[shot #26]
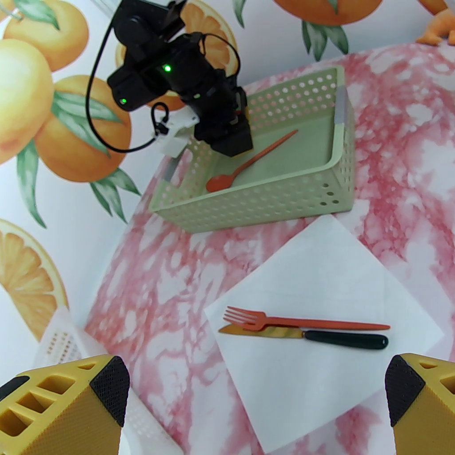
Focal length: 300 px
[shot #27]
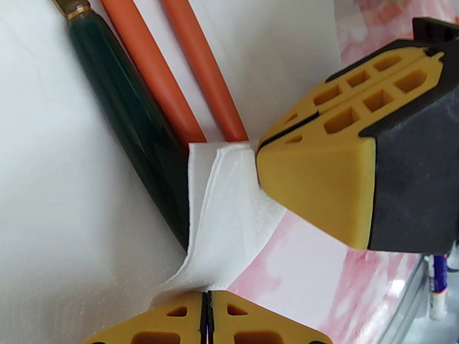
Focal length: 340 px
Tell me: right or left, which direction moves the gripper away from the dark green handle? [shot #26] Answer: Left.
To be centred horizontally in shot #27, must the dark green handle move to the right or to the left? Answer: Right.
